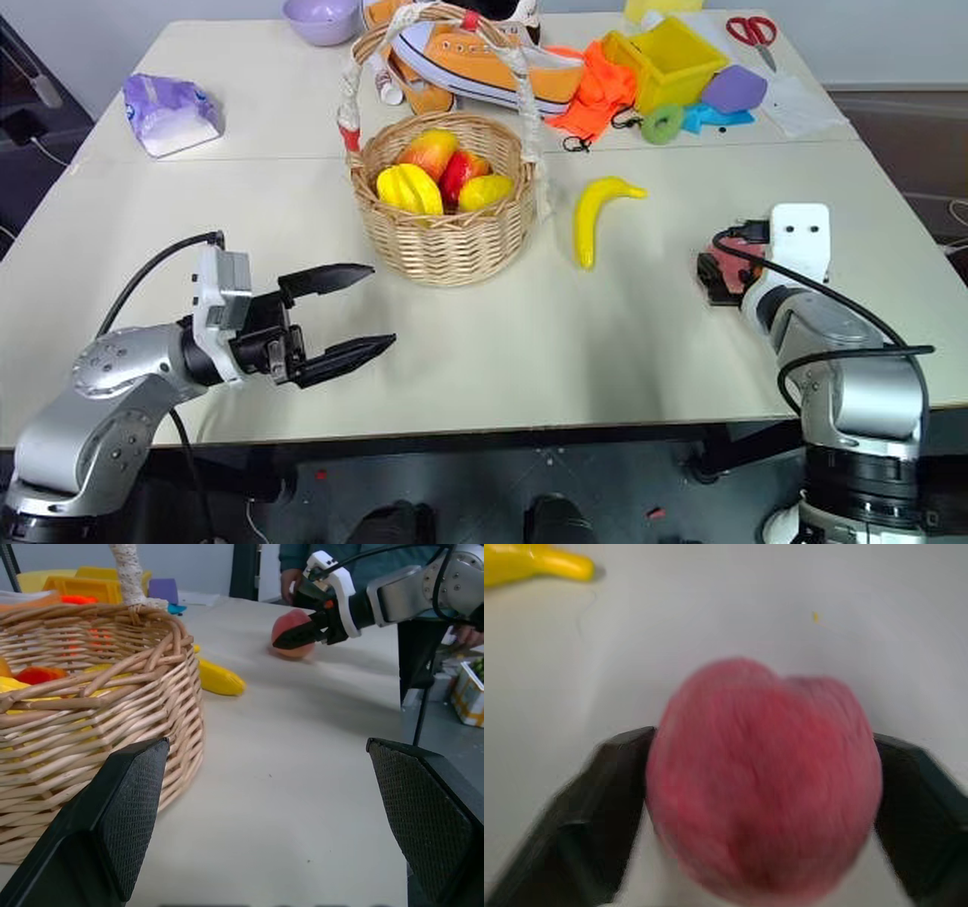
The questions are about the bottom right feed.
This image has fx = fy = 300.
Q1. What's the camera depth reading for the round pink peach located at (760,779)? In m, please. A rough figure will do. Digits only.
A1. 0.06

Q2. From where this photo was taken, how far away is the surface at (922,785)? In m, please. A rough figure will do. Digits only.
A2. 0.07

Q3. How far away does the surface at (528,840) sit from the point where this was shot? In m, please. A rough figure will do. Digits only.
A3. 0.06

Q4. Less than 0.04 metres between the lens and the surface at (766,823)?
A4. no

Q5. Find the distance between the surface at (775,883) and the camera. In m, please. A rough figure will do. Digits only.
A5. 0.06

